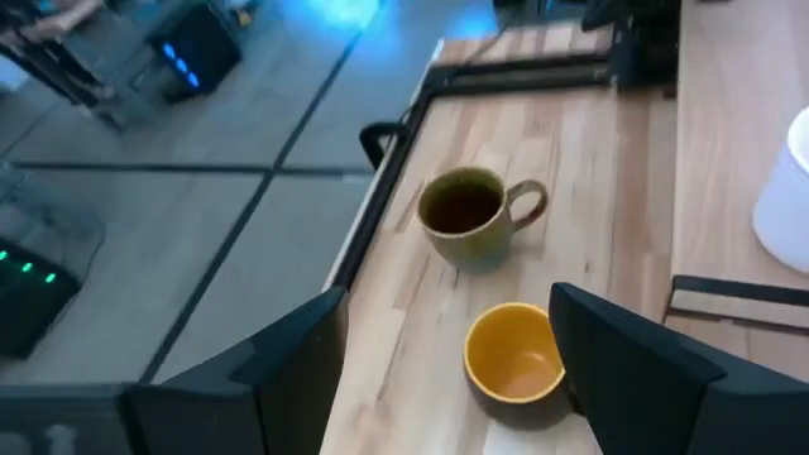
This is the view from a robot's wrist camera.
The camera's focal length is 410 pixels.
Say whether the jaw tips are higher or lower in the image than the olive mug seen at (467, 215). Lower
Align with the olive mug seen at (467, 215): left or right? Right
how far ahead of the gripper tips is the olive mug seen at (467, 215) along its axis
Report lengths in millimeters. 395 millimeters
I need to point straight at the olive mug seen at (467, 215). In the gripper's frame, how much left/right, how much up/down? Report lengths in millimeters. Right: 62 millimeters / down: 102 millimeters
